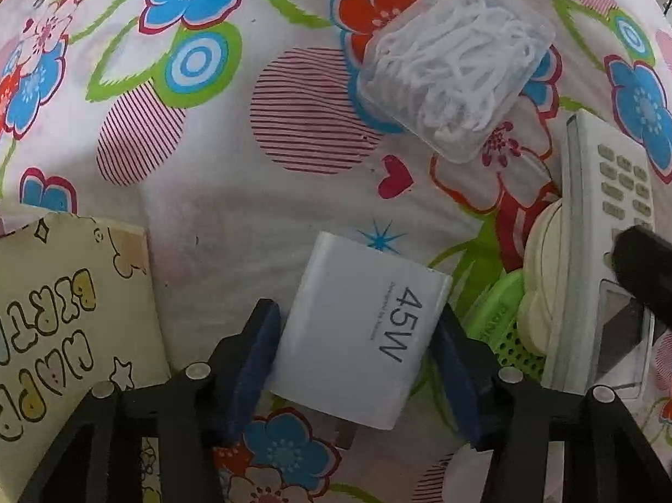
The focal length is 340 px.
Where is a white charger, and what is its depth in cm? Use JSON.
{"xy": [367, 308], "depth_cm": 10.1}
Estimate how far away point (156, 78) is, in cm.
13.8
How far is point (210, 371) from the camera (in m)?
0.075
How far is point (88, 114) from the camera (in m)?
0.135
